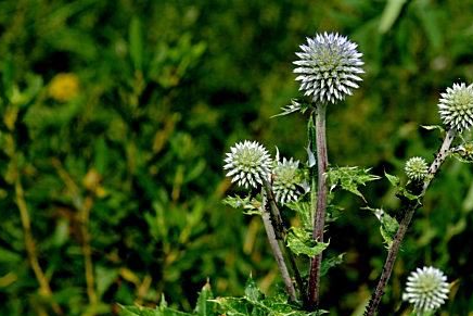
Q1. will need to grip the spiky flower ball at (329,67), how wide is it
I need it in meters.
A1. The estimated width of the spiky flower ball at (329,67) is 0.043 meters.

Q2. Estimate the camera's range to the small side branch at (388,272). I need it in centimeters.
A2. The estimated depth of the small side branch at (388,272) from the camera is 63.9 centimeters.

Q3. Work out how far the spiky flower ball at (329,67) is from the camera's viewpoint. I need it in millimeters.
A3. From where the picture was taken, the spiky flower ball at (329,67) is about 645 millimeters away.

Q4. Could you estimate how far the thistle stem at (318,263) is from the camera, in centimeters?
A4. Relative to the camera, the thistle stem at (318,263) sits at a depth of 63.4 centimeters.

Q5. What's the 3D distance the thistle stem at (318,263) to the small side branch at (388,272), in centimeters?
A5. The Euclidean distance from the thistle stem at (318,263) to the small side branch at (388,272) measures 4.3 centimeters.

